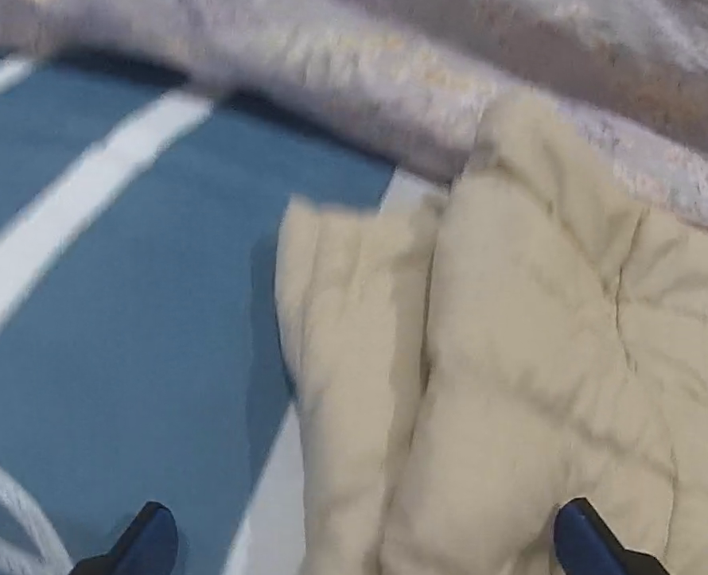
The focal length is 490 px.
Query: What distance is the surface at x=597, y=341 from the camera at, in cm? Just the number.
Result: 13.5
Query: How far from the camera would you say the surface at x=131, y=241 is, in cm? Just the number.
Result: 16.2
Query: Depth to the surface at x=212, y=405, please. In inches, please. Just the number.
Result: 5.2
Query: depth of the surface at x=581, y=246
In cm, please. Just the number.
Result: 16.0
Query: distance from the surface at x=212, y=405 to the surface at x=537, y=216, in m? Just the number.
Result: 0.113
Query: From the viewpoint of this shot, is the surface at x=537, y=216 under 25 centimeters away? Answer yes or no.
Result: yes
